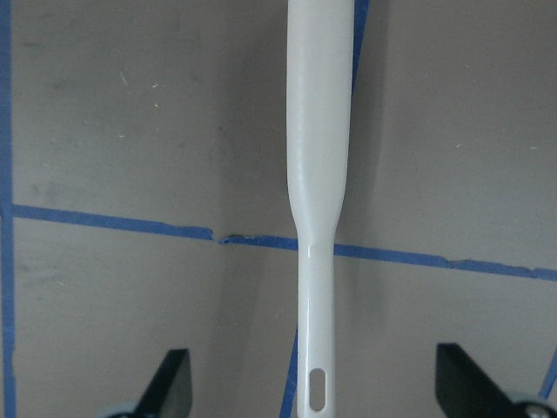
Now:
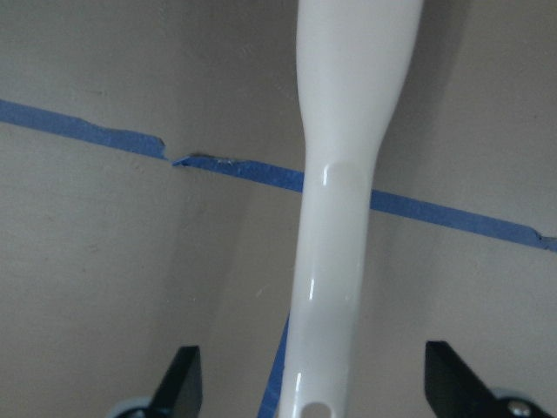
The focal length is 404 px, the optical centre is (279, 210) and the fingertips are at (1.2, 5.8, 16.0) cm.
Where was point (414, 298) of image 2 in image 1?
[375, 308]
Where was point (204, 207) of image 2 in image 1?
[238, 266]
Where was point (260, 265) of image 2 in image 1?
[276, 298]
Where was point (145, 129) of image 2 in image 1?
[201, 224]
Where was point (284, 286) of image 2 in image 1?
[291, 310]
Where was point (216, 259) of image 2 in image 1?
[248, 297]
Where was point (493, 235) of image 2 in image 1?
[418, 263]
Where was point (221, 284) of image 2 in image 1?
[252, 312]
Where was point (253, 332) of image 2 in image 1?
[275, 341]
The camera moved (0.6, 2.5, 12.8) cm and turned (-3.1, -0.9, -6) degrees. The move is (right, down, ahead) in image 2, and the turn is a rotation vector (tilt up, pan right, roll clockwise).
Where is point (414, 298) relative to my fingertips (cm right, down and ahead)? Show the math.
In image 1: (375, 308)
Lens distortion: small
Without the rotation = (375, 308) rotated by (3.1, 0.9, 6) degrees = (371, 295)
Disparity in x = 371 - 414 = -43 px
Pixels from centre = 371 - 279 = 92 px
Depth = (focal length * move right - pixels from centre * move ahead) / disparity = (404 * 0.6 - 92 * 12.8) / (-43) = (242.4 - 1177.6) / (-43) = -935.2 / (-43) = 21.7 cm
Right of the camera = (x - centre x) * depth / focal length = (414 - 279) * 21.7 / 404 = 7.3 cm
Down from the camera = (y - centre y) * depth / focal length = (298 - 210) * 21.7 / 404 = 4.7 cm
Offset = (right, down, depth) - fingertips = (7.3, 4.7, 21.7) - (1.2, 5.8, 16.0) = (6.1, -1.1, 5.7) cm
If I closed now, would that point be between the fingertips? no
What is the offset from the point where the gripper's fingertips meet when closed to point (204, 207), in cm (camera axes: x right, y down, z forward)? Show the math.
In image 1: (238, 266)
Lens distortion: small
Without the rotation = (238, 266) rotated by (3.1, 0.9, 6) degrees = (240, 240)
Disparity in x = 240 - 204 = 36 px
Pixels from centre = 240 - 279 = -39 px
Depth = (focal length * move right - pixels from centre * move ahead) / disparity = (404 * 0.6 - (-39) * 12.8) / 36 = (242.4 - (-499.2)) / 36 = 741.6 / 36 = 20.6 cm
Right of the camera = (x - centre x) * depth / focal length = (204 - 279) * 20.6 / 404 = -3.8 cm
Down from the camera = (y - centre y) * depth / focal length = (207 - 210) * 20.6 / 404 = -0.2 cm
Offset = (right, down, depth) - fingertips = (-3.8, -0.2, 20.6) - (1.2, 5.8, 16.0) = (-5.0, -6.0, 4.6) cm
If I closed now, would that point be between the fingertips? no
